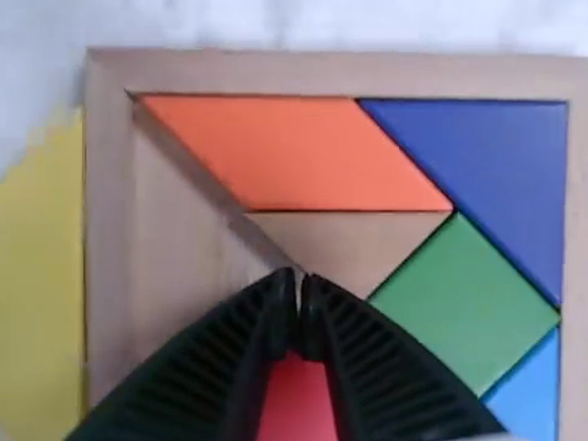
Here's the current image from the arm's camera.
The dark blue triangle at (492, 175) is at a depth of 13.4 cm.
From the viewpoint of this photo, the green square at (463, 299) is 13.5 cm away.
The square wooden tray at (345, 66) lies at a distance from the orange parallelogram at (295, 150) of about 2.5 cm.
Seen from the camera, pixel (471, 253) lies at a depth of 13.5 cm.
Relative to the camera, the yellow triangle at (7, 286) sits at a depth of 14.5 cm.
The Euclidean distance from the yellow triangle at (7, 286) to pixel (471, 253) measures 11.7 cm.
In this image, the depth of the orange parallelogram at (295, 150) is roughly 13.7 cm.
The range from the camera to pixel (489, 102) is 13.6 cm.
